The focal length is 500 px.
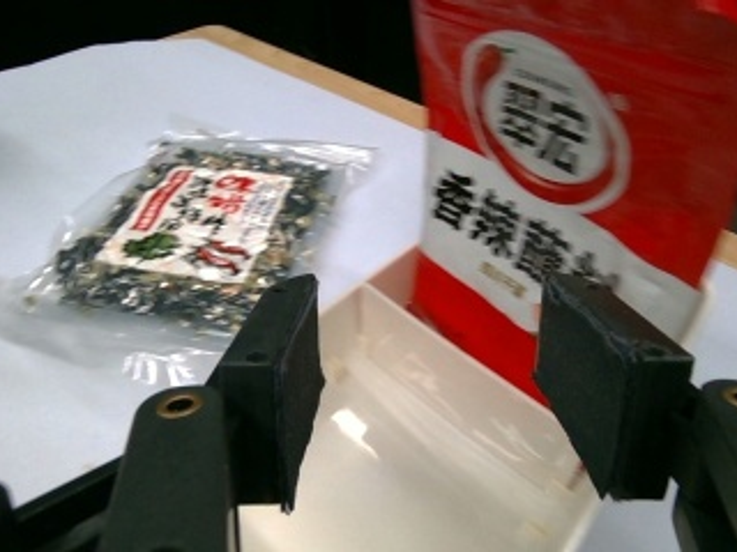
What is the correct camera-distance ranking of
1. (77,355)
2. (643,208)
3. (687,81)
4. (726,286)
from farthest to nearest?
(726,286), (77,355), (643,208), (687,81)

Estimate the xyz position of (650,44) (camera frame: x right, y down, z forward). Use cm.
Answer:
(8.6, -7.1, 14.9)

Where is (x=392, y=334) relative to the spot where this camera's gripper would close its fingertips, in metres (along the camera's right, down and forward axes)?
(0.000, 0.024, 0.146)

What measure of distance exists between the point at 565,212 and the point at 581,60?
0.06 metres

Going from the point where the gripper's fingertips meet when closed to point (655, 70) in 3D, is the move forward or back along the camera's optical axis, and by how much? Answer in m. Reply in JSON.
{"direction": "forward", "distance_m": 0.039}

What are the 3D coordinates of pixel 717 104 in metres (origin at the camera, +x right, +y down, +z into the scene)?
(0.103, -0.051, 0.143)

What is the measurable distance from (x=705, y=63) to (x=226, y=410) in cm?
15.8

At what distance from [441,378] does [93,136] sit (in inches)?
16.05

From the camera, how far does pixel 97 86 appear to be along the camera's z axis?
0.54 m

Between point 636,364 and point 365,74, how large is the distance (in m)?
1.79

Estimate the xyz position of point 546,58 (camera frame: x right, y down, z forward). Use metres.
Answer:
(0.064, -0.078, 0.176)

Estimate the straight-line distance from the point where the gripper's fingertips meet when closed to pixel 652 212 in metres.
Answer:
0.11

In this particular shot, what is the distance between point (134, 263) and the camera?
1.068 feet

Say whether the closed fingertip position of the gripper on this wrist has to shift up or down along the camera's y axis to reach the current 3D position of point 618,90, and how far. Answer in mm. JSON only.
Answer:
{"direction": "up", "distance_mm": 68}

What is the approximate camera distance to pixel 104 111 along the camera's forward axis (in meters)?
0.50

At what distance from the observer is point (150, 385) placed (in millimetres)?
282

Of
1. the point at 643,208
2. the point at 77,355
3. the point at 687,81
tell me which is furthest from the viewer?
the point at 77,355

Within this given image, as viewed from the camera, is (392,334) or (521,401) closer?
(521,401)

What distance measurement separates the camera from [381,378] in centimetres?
27.9

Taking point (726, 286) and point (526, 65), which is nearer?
point (526, 65)

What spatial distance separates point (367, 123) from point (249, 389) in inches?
17.93

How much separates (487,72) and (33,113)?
48.5 cm

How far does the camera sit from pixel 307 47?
160.8 cm

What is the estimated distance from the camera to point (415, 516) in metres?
0.23

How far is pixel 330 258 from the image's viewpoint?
0.35 m

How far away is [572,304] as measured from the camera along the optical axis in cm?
8.6

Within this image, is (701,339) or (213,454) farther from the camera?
(701,339)
